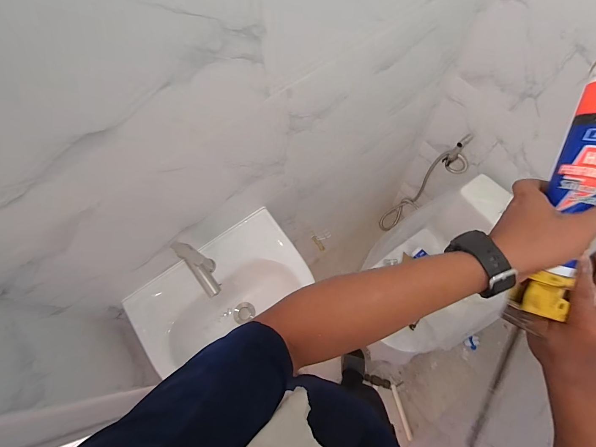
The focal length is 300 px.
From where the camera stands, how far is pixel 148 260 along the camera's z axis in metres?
0.639

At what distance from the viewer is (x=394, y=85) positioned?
2.400 feet

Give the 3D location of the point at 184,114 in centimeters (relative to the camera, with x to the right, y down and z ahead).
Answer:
(-16.5, -16.0, 43.7)

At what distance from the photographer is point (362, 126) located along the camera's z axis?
785mm

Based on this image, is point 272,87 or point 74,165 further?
point 272,87

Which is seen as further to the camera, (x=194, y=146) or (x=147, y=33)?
(x=194, y=146)

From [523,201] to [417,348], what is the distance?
2.838 feet

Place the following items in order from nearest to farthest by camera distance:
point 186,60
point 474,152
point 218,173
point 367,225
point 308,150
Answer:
point 186,60
point 218,173
point 308,150
point 474,152
point 367,225

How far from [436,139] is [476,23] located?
0.518m

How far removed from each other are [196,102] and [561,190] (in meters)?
0.462

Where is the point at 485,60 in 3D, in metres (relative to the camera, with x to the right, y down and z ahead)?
(0.487, -0.424, 0.778)

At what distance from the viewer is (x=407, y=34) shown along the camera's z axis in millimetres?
598

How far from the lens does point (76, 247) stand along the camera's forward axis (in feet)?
1.636

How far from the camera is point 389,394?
4.252ft

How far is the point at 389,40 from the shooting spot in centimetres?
57.3

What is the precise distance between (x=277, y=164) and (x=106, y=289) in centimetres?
45.3

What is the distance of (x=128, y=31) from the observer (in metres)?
0.325

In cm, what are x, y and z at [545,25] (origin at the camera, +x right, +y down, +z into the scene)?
(52.9, -42.4, 63.9)

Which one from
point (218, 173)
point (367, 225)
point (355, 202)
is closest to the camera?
point (218, 173)

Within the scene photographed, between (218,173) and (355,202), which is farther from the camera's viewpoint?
(355,202)

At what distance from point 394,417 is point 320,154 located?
1167 mm

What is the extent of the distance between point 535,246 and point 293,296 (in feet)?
0.799

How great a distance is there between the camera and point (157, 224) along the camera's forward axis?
0.592m
